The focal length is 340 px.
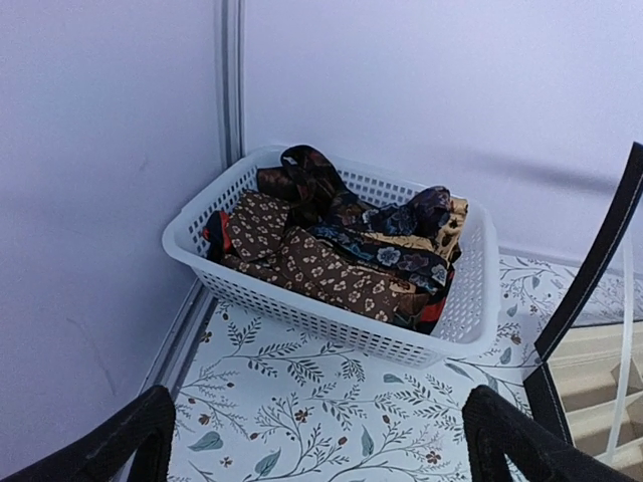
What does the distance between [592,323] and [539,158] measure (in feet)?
0.890

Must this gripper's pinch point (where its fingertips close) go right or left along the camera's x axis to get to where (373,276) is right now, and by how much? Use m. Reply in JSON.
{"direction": "right", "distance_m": 0.050}

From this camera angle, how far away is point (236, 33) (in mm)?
389

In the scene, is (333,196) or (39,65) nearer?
(39,65)

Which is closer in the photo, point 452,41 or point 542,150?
point 452,41

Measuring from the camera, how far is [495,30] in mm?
339

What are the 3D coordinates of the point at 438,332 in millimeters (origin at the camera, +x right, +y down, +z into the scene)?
(139, 112, 369)

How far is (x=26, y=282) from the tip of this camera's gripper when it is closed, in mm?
223

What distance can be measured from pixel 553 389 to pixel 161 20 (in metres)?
0.554

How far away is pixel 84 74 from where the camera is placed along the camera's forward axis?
198 mm

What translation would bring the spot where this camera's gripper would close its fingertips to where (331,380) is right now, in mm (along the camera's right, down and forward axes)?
(13, 101, 248)

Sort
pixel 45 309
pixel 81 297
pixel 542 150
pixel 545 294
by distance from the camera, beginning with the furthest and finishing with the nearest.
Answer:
1. pixel 545 294
2. pixel 542 150
3. pixel 81 297
4. pixel 45 309

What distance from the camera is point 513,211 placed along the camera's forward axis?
1.627ft

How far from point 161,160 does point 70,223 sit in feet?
0.464

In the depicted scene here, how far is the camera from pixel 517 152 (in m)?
0.434

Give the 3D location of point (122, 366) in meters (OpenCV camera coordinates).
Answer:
(-0.209, 0.138, 0.306)

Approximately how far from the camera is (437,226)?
36.8cm

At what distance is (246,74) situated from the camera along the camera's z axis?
441mm

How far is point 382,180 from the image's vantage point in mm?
471

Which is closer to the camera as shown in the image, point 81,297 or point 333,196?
point 81,297

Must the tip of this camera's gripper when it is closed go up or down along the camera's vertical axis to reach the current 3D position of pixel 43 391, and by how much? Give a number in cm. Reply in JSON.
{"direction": "down", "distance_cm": 7.2}

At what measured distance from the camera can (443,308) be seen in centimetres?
39.6

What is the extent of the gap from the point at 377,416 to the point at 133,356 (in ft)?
0.884

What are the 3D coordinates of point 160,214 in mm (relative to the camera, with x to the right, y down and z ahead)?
(-177, -24, 357)

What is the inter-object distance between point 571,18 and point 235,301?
1.836 feet

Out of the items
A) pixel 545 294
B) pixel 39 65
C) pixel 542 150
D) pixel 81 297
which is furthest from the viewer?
pixel 545 294

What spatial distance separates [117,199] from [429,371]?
1.212 feet
